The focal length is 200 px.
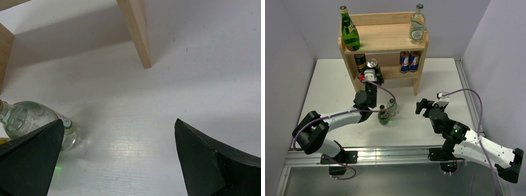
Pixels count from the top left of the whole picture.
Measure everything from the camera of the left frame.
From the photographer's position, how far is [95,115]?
376 mm

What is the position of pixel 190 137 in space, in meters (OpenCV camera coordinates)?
(0.035, 0.023, 0.113)

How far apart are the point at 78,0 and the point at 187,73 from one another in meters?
0.373

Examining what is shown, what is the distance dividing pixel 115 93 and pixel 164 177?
177mm

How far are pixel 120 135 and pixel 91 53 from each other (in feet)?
0.662

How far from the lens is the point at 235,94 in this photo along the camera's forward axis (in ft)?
1.049

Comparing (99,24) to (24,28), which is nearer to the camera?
(99,24)

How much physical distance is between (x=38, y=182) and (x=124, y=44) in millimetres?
357

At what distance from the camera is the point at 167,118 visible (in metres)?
0.336

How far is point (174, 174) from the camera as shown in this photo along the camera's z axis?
29.8cm

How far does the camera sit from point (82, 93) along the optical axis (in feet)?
1.328

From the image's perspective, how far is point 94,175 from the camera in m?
0.332

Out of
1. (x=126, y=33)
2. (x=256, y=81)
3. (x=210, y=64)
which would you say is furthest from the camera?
(x=126, y=33)

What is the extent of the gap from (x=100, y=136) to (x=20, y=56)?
33.2 centimetres

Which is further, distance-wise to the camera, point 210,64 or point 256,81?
point 210,64

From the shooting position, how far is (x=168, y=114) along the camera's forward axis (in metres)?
0.337

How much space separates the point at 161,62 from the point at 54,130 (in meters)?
0.289

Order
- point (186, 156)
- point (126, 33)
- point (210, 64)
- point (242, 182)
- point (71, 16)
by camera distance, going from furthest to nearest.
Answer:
point (71, 16) → point (126, 33) → point (210, 64) → point (186, 156) → point (242, 182)

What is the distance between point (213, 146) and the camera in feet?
0.306

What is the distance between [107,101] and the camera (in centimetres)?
38.1

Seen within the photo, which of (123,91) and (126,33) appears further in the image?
(126,33)

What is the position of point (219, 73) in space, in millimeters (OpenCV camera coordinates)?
(154, -43, 341)

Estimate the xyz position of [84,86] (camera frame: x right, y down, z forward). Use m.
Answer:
(-0.097, -0.023, 0.410)
